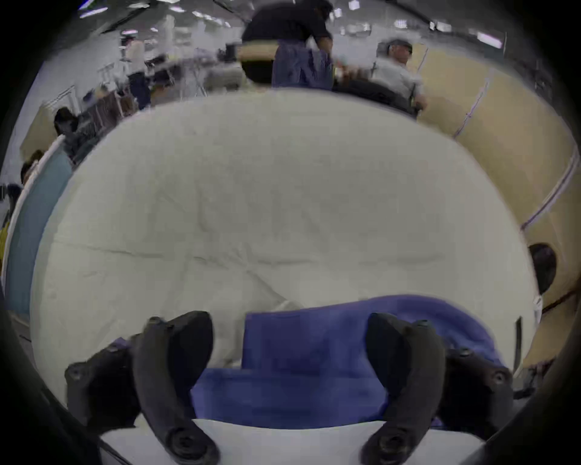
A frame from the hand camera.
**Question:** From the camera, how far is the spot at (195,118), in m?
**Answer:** About 0.364 meters from the camera.

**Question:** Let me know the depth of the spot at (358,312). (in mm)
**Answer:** It's roughly 136 millimeters from the lens.

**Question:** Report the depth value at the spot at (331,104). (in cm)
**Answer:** Looks like 47.6 centimeters.

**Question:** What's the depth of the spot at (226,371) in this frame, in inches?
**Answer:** It's 4.0 inches away.

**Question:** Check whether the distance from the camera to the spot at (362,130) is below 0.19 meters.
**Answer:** No.

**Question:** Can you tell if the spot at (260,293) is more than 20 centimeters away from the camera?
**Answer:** No.

